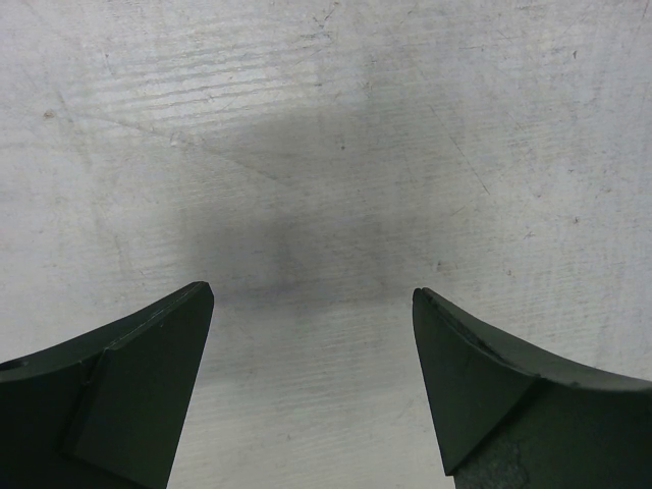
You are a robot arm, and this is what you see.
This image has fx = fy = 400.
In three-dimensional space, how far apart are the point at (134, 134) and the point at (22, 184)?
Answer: About 49 millimetres
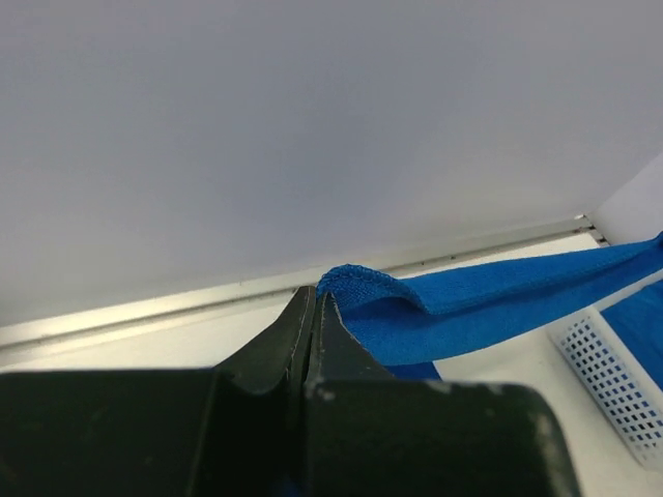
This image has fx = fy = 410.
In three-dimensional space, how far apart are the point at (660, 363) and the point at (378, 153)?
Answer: About 495 millimetres
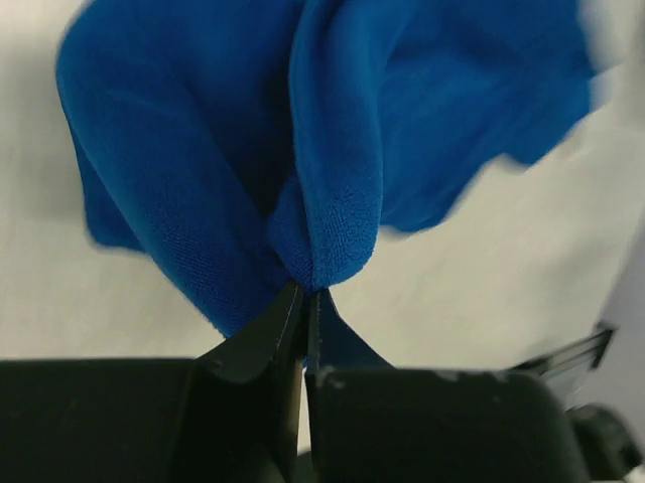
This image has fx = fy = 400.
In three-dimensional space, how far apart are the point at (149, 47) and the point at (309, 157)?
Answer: About 83 millimetres
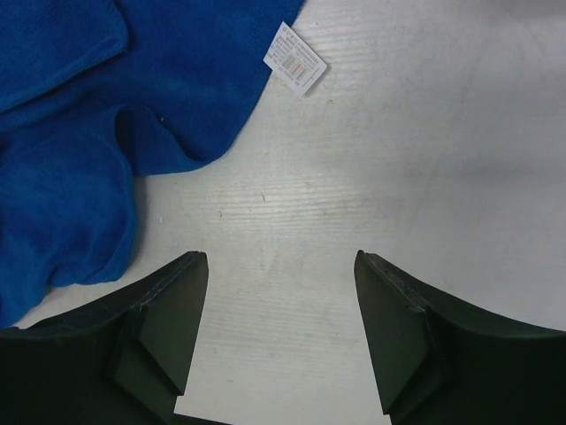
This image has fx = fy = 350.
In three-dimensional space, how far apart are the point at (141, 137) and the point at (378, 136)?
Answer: About 170 millimetres
